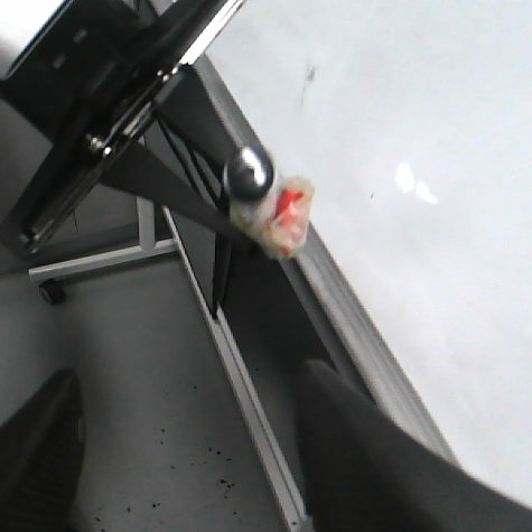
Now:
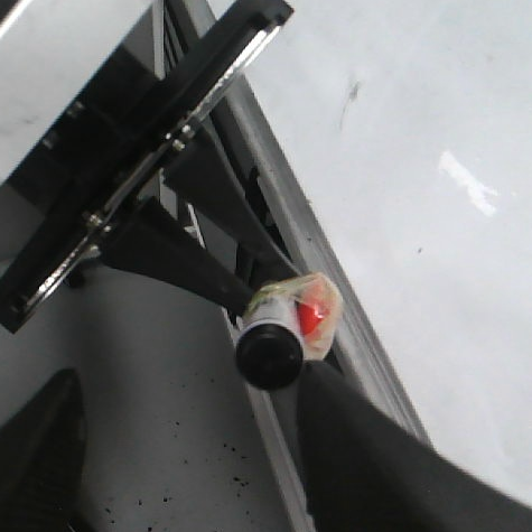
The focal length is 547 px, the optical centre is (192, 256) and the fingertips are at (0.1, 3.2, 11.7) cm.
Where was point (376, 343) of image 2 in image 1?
[341, 277]
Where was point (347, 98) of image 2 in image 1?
[306, 80]
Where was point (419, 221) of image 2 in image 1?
[370, 172]
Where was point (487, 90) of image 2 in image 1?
[418, 61]
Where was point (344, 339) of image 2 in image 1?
[314, 278]
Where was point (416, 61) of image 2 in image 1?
[360, 44]
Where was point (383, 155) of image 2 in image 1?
[338, 123]
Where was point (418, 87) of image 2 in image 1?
[363, 66]
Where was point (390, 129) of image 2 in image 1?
[342, 101]
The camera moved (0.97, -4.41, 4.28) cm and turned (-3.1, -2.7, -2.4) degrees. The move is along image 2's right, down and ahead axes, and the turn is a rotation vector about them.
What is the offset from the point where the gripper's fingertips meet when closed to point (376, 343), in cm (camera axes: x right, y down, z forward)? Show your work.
In image 1: (341, 277)
Lens distortion: small
Without the rotation = (341, 277) rotated by (3.1, 2.7, 2.4) degrees = (369, 254)
Parallax in y = 254 - 343 = -89 px
Pixels from centre = 254 - 256 = -2 px
Depth = (focal length × move down - pixels from centre × move ahead) / parallax = (547 × (-4.41) - (-2) × 4.28) / (-89) = (-2412.27 - (-8.56)) / (-89) = -2403.71 / (-89) = 27.0 cm
Right of the camera = (x - centre x) × depth / focal length = (376 - 192) × 27.0 / 547 = 9.1 cm
Down from the camera = (y - centre y) × depth / focal length = (343 - 256) × 27.0 / 547 = 4.3 cm
Offset = (right, down, depth) - fingertips = (9.1, 4.3, 27.0) - (0.1, 3.2, 11.7) = (9.0, 1.1, 15.3) cm
Between the fingers? no
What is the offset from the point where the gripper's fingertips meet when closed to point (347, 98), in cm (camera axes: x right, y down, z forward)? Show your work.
In image 1: (306, 80)
Lens distortion: small
Without the rotation = (306, 80) rotated by (3.1, 2.7, 2.4) degrees = (344, 50)
Parallax in y = 50 - 98 = -48 px
Pixels from centre = 50 - 256 = -206 px
Depth = (focal length × move down - pixels from centre × move ahead) / parallax = (547 × (-4.41) - (-206) × 4.28) / (-48) = (-2412.27 - (-881.68)) / (-48) = -1530.59 / (-48) = 31.9 cm
Right of the camera = (x - centre x) × depth / focal length = (347 - 192) × 31.9 / 547 = 9.0 cm
Down from the camera = (y - centre y) × depth / focal length = (98 - 256) × 31.9 / 547 = -9.2 cm
Offset = (right, down, depth) - fingertips = (9.0, -9.2, 31.9) - (0.1, 3.2, 11.7) = (8.9, -12.4, 20.2) cm
Between the fingers? no
